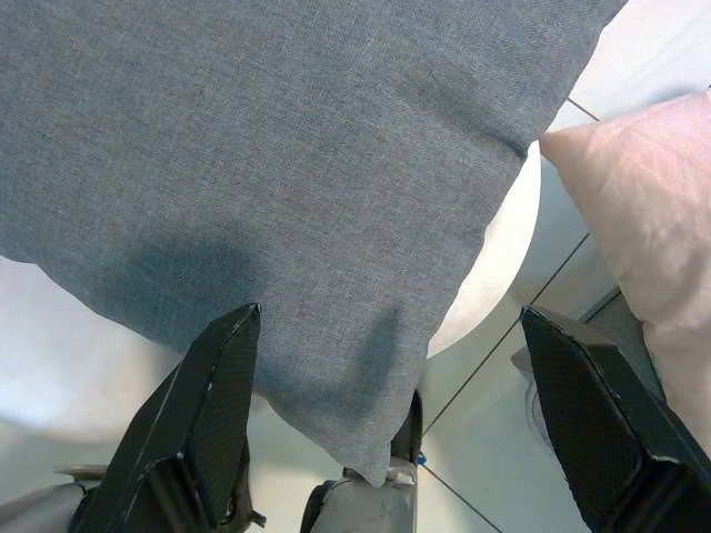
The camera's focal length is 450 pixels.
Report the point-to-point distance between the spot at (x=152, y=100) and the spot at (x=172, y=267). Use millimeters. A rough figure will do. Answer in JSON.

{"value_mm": 61}

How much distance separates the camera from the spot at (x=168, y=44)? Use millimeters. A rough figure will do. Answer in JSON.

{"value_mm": 165}

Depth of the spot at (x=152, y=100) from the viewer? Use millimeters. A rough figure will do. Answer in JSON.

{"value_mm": 161}

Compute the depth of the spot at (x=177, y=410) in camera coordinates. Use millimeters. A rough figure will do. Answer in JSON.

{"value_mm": 76}

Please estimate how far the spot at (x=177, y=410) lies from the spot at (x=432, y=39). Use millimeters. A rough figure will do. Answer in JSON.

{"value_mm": 151}

